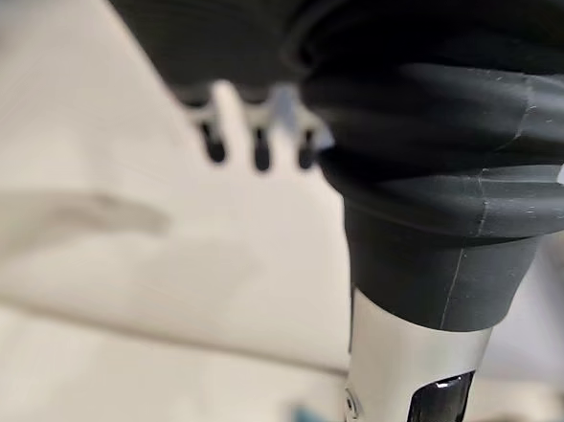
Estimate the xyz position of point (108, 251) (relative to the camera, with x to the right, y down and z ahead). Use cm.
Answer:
(-18.3, 4.3, 32.8)

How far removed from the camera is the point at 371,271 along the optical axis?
8.6 centimetres

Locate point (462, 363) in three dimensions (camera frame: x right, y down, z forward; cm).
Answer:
(5.4, 4.6, 8.6)

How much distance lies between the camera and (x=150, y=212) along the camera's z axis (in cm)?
33.1

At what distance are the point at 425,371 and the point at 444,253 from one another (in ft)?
0.13

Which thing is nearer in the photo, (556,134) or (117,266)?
(556,134)

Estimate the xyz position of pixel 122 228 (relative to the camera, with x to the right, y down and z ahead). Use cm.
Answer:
(-16.8, 1.9, 32.7)

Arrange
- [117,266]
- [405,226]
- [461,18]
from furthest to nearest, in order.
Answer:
[117,266], [405,226], [461,18]

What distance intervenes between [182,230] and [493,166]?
32.1 cm

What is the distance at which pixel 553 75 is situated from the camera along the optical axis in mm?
61

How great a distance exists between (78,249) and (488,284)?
36.1cm

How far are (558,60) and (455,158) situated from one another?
27 mm

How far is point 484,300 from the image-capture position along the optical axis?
7.8cm

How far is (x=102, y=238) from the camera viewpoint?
1.066ft

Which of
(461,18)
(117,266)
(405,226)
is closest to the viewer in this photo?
(461,18)

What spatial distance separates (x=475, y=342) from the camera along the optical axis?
0.277ft

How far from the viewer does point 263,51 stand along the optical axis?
0.09 m

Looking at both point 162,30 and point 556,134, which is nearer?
point 556,134

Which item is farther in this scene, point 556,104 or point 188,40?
point 188,40

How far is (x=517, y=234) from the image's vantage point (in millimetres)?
65

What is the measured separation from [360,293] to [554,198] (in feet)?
0.18

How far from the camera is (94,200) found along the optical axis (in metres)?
0.32
